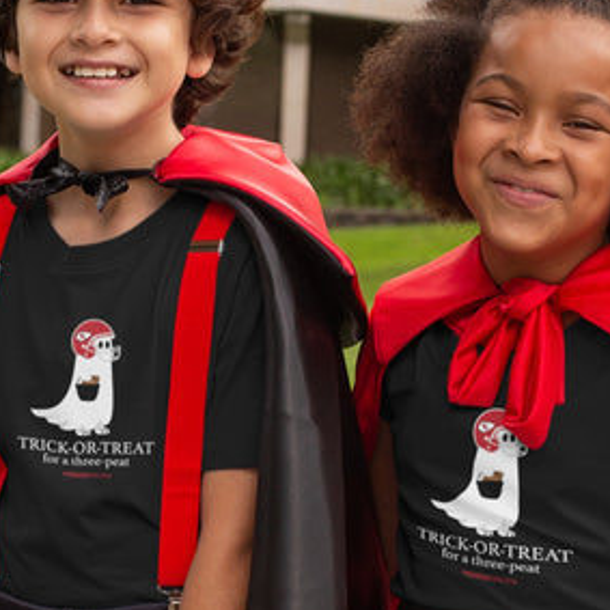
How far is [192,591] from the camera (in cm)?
184

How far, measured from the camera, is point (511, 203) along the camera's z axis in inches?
76.5

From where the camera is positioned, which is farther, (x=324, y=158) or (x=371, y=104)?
(x=324, y=158)

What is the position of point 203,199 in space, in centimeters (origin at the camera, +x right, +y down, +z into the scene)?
(-12, -12, 197)

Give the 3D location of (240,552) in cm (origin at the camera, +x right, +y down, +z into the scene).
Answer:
(-7, 27, 185)

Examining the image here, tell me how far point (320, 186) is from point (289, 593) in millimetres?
18156

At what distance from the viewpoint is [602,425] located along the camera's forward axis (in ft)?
6.26

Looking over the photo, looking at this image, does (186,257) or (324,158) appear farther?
(324,158)

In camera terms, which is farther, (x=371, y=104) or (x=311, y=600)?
(x=371, y=104)

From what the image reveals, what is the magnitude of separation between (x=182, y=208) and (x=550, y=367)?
18.2 inches

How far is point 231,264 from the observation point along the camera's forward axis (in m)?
1.90

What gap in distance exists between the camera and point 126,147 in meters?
2.01

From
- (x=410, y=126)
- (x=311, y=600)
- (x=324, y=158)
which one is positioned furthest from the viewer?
(x=324, y=158)

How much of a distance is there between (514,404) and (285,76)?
2056 cm

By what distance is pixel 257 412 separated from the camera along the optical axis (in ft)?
6.11

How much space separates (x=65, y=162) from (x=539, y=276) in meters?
0.58

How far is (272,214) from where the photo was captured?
1.91 m

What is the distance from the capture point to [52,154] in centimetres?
211

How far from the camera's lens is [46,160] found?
6.90 feet

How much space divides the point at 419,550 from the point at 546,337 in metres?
0.31

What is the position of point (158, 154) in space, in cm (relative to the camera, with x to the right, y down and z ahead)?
(-18, -18, 203)

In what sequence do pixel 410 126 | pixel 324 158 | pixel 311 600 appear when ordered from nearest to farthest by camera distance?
pixel 311 600
pixel 410 126
pixel 324 158

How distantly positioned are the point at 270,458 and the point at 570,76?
1.81ft
